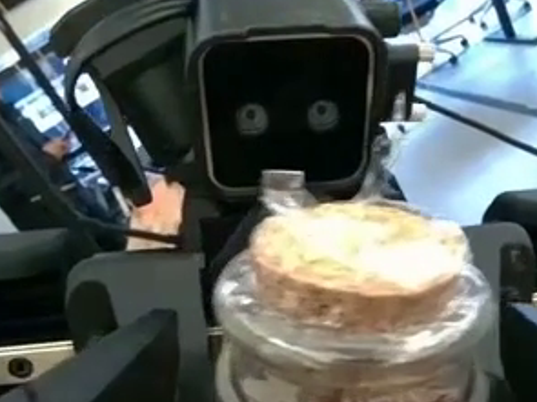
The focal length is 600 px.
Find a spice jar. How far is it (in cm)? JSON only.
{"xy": [350, 299], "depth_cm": 7.0}
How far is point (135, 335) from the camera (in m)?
0.091
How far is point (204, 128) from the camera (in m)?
0.150
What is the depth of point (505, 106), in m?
3.609
